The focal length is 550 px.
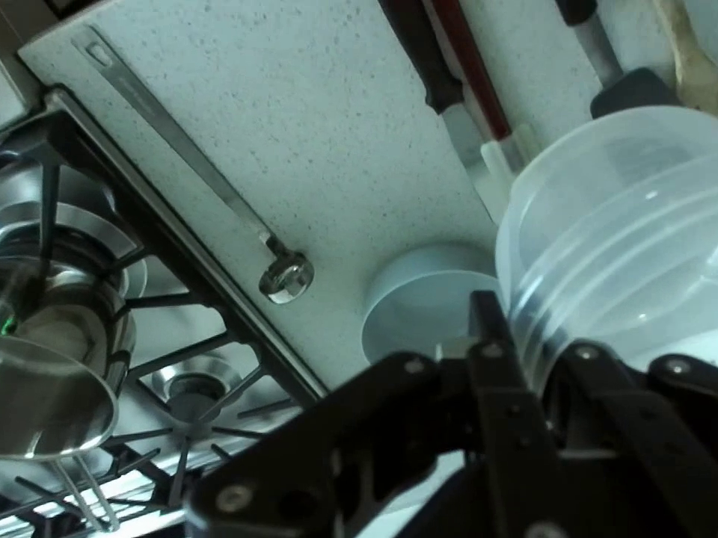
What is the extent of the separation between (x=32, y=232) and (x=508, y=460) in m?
0.571

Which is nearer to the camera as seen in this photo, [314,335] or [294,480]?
[294,480]

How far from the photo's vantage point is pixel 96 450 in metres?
0.731

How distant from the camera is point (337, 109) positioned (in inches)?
18.65

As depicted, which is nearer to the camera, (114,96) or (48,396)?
(114,96)

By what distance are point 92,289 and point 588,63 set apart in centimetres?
47.9

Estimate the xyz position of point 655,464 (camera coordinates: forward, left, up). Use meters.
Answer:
(0.081, -0.046, -0.030)

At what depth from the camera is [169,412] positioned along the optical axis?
70.0cm

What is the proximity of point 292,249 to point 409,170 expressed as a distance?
0.480ft

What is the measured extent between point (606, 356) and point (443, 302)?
50.7cm

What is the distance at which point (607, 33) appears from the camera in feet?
1.446

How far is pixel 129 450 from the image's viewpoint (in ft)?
2.428

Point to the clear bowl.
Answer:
(684,239)

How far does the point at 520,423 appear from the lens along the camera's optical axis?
93mm

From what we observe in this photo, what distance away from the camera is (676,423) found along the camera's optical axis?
0.091 m

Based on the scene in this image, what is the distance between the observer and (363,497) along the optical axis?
0.107 metres

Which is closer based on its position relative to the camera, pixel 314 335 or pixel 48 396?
pixel 48 396

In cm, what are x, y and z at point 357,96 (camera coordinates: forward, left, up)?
(46.7, 0.1, 14.7)
